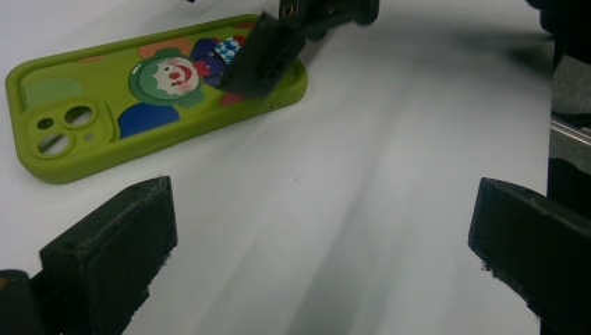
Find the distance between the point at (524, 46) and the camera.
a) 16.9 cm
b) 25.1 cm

b) 25.1 cm

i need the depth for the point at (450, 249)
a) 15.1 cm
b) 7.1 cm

a) 15.1 cm

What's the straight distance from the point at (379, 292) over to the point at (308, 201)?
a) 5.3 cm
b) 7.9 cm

a) 5.3 cm

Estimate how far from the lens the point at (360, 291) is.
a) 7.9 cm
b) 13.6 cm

b) 13.6 cm

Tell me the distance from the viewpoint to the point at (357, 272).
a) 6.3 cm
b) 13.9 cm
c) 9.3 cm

b) 13.9 cm

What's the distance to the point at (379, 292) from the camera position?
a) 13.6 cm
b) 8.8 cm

a) 13.6 cm

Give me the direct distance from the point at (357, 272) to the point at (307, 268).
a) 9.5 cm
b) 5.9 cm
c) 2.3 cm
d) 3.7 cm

c) 2.3 cm

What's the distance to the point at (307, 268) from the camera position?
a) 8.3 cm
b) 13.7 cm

b) 13.7 cm

